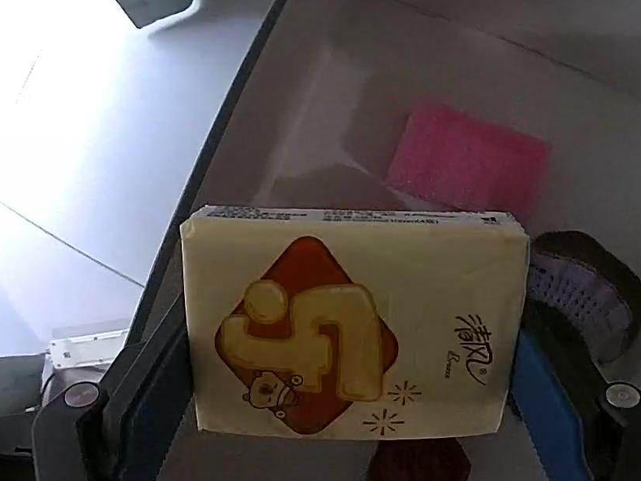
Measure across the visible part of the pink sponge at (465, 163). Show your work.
Physical size: about 6.7 cm
Edge pixels: (401, 141), (538, 189)
Size in the image = sqrt((538 - 401)^2 + (189 - 141)^2) = 145 px
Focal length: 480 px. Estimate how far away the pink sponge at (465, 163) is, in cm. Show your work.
Depth = focal length * physical size / size in the image = 480 * 6.7 / 145 = 22.2 cm
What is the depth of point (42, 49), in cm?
89.5
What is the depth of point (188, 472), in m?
0.195
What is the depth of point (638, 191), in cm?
22.5
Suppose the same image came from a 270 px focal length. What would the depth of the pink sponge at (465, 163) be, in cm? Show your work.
Depth = focal length * physical size / size in the image = 270 * 6.7 / 145 = 12.5 cm
